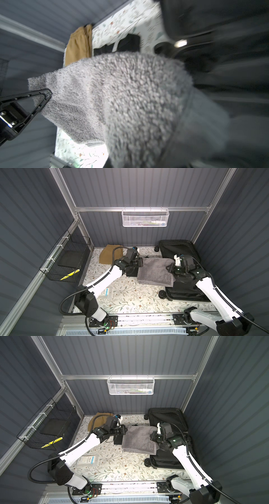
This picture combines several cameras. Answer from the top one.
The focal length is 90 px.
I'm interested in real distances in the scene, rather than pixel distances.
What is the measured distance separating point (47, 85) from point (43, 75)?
0.86 inches

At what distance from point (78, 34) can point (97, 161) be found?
63.6 cm

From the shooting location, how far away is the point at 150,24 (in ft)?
1.174

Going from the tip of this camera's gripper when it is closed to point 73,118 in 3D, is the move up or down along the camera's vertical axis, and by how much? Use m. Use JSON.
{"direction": "down", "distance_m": 0.022}

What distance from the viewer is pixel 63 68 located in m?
0.174

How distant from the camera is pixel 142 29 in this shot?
37.5 cm

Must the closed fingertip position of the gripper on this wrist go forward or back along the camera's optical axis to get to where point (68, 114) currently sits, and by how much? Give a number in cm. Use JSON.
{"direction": "forward", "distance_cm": 10.3}

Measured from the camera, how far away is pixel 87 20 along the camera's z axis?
57.1cm

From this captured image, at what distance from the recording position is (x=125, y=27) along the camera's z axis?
425mm

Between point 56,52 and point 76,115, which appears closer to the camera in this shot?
point 76,115

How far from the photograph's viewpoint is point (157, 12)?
0.349m

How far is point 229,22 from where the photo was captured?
5.89 inches

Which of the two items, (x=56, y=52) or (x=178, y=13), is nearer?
(x=178, y=13)

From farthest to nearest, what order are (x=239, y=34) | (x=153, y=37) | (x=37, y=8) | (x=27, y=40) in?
(x=27, y=40)
(x=37, y=8)
(x=153, y=37)
(x=239, y=34)

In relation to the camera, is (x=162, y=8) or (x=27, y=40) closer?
(x=162, y=8)

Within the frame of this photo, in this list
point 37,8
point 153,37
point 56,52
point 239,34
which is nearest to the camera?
point 239,34

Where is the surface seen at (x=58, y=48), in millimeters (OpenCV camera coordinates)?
(-559, -247, 740)

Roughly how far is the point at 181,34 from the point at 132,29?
262mm

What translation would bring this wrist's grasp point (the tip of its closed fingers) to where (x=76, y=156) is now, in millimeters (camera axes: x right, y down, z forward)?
(-272, 309, 390)

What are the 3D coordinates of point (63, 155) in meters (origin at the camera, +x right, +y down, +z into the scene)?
(-0.387, 0.407, 0.549)

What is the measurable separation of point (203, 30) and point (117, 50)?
287 mm

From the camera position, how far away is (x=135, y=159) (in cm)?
5.8

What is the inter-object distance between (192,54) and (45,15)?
73.3 cm

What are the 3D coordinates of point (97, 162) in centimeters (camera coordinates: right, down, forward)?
(-13.8, 32.3, 40.4)

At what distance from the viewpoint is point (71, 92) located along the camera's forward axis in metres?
0.176

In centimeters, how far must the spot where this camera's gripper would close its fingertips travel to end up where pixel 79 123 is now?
15.3

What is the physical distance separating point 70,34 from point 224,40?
0.761 meters
